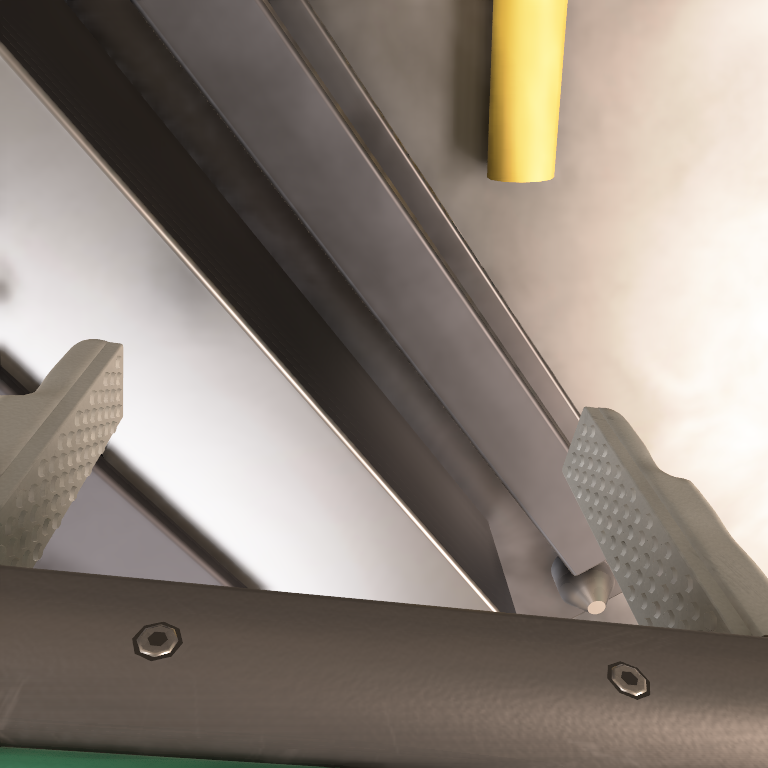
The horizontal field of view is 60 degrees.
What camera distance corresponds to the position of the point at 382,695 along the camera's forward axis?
2.61 inches

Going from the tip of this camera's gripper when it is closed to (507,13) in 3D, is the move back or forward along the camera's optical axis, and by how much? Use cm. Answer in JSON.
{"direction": "forward", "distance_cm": 6.8}

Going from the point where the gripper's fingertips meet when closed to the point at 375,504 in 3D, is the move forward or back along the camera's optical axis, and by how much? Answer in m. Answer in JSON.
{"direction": "forward", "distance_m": 0.046}

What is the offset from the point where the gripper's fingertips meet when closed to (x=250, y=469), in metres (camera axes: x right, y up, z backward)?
(-0.034, -0.019, -0.037)

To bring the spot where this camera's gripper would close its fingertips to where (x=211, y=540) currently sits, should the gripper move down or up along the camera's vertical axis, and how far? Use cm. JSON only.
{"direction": "down", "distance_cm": 4.3}

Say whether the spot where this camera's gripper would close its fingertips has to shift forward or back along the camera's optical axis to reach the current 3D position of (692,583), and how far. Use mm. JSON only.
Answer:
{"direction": "back", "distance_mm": 51}

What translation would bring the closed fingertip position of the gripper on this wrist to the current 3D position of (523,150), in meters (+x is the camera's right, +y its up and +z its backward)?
(0.058, 0.093, -0.084)

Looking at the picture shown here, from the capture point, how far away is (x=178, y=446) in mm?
197

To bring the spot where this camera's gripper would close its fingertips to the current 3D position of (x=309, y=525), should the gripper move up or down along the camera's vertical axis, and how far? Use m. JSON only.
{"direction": "down", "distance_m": 0.038}

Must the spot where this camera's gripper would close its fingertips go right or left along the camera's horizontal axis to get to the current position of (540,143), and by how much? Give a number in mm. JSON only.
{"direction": "right", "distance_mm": 65}

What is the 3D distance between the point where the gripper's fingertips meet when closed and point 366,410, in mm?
70

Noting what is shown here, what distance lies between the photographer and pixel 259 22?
0.616 feet

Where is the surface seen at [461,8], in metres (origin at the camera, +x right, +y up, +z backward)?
(0.029, 0.141, -0.251)

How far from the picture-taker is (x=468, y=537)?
0.256 metres

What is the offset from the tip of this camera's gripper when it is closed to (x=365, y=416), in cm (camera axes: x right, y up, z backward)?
(0.0, -0.5, -6.4)

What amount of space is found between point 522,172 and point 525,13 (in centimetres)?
5.3

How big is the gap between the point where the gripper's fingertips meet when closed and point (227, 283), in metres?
0.055

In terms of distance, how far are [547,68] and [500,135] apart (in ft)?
0.089

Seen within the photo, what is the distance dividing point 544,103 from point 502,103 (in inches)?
0.59

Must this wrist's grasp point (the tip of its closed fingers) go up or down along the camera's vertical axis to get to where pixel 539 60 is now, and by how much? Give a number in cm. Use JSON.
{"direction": "up", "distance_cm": 12.1}
